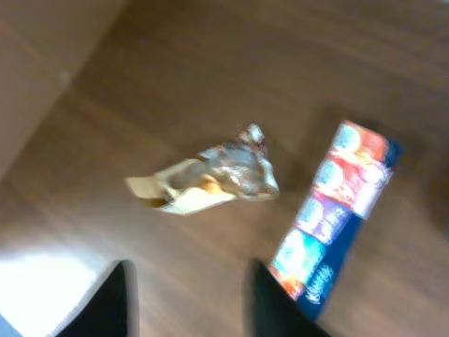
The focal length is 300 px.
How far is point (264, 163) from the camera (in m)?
0.43
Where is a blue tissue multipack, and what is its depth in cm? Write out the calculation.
Location: (331, 220)
Opposite edges: (302, 205), (356, 232)
Span in the image = √((356 − 302)² + (232 − 205)²) = 60 px
Actual span ≈ 7.0 cm
Distance from the camera = focal length × actual span ÷ span in the image = 300 × 7.0 ÷ 60 = 35.0 cm
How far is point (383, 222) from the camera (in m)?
0.41
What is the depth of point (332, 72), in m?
0.48
